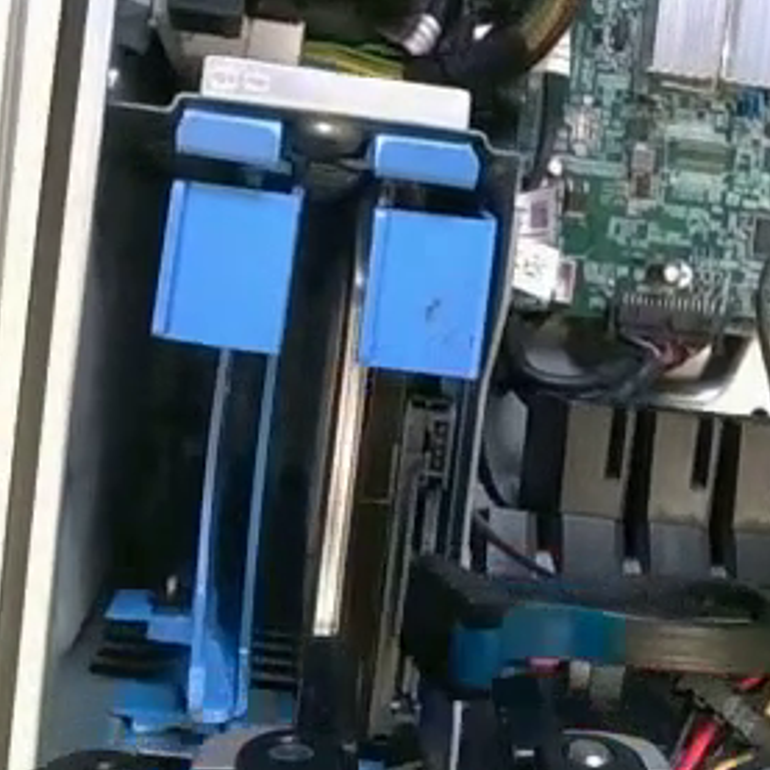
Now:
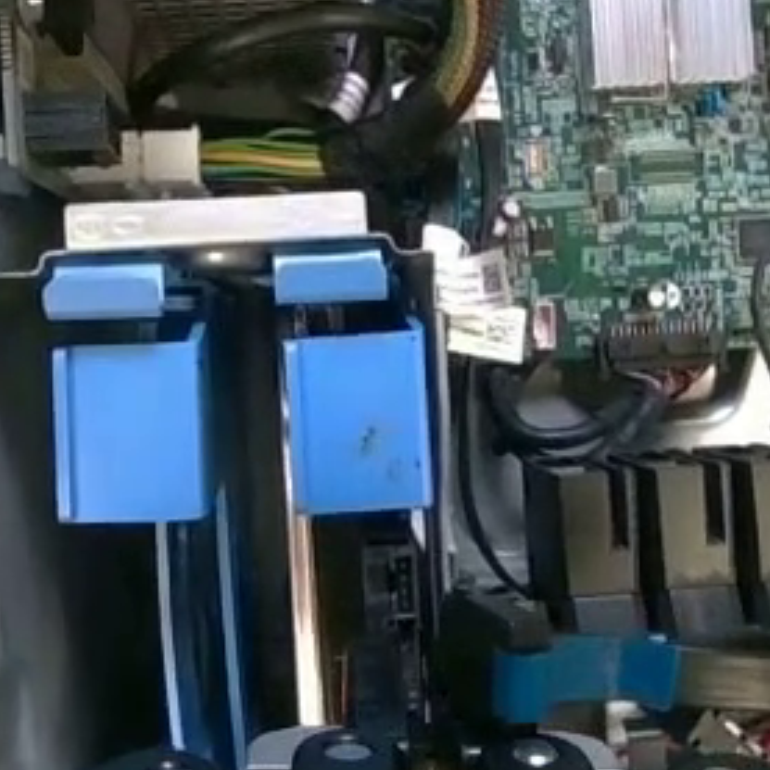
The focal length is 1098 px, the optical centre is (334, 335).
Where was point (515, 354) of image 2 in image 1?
[544, 291]
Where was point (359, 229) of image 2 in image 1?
[460, 123]
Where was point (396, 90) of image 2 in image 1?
[478, 31]
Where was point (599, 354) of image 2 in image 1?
[608, 316]
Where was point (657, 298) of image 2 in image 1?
[671, 274]
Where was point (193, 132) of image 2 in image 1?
[299, 27]
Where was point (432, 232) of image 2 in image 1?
hidden
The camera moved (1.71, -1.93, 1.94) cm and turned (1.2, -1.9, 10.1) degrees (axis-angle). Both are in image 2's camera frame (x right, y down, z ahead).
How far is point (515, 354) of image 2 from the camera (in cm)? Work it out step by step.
Match in image 1: (544, 291)
Lens distortion: small
Without the rotation = (544, 291) rotated by (-1.2, 1.9, -10.1) degrees = (573, 274)
Parallax in y = 274 - 354 = -80 px
Pixels from centre = 274 - 335 = -61 px
Depth = (focal length * move down - pixels from centre * move ahead) / parallax = (1098 * (-1.93) - (-61) * 1.94) / (-80) = (-2119.14 - (-118.34)) / (-80) = -2000.8 / (-80) = 25.0 cm
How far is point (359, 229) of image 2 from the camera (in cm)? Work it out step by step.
Match in image 1: (460, 123)
Lens distortion: small
Without the rotation = (460, 123) rotated by (-1.2, 1.9, -10.1) degrees = (459, 124)
Parallax in y = 124 - 229 = -105 px
Pixels from centre = 124 - 335 = -211 px
Depth = (focal length * move down - pixels from centre * move ahead) / parallax = (1098 * (-1.93) - (-211) * 1.94) / (-105) = (-2119.14 - (-409.34)) / (-105) = -1709.8 / (-105) = 16.3 cm
